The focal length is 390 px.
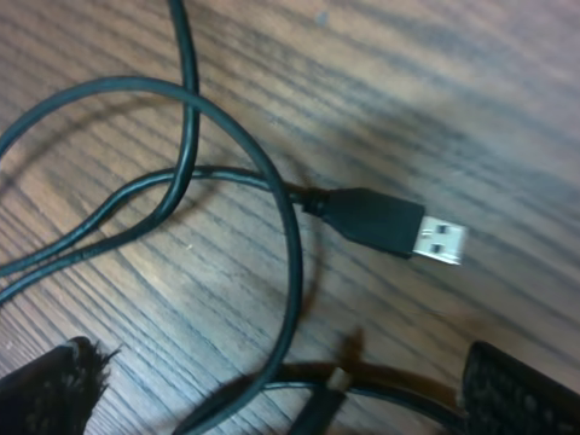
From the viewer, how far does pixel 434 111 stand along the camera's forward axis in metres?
0.12

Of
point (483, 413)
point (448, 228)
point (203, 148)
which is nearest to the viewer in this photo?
point (483, 413)

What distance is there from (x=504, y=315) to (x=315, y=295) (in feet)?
0.19

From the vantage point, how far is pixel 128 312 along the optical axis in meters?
0.14

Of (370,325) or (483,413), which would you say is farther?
(370,325)

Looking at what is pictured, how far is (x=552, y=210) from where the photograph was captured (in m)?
0.11

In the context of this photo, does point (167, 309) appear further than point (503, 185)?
Yes

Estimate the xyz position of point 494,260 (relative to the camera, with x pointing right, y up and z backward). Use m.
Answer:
(0.062, -0.013, -0.118)

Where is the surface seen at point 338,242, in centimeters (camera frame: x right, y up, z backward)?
(1.6, -0.8, -12.7)

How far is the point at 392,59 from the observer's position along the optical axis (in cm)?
12.1

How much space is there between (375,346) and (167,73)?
11.6cm

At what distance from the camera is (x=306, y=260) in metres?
0.13

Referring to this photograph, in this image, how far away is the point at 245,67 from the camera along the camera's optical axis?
13.0 centimetres

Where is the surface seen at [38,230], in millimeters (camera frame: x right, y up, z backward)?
(-97, -5, -149)

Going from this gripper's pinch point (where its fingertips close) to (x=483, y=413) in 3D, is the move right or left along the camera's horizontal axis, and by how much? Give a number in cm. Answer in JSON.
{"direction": "right", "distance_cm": 4.3}

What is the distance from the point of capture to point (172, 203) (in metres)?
0.13

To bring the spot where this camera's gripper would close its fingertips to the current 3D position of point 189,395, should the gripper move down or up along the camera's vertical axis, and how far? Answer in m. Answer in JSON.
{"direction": "down", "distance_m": 0.029}

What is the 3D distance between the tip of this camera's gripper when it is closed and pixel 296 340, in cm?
3.7

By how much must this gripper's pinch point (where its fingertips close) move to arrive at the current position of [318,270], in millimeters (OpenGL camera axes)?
(10, 17, -34)

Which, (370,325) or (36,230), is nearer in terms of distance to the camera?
(370,325)

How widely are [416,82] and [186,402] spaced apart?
0.438ft

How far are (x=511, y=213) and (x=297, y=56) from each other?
0.08m

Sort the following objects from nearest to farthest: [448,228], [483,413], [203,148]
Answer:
[483,413], [448,228], [203,148]

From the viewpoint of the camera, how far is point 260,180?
12.9 centimetres

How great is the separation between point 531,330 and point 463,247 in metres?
0.03

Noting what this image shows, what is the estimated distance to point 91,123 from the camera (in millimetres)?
142

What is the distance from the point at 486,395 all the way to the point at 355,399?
2.12 inches
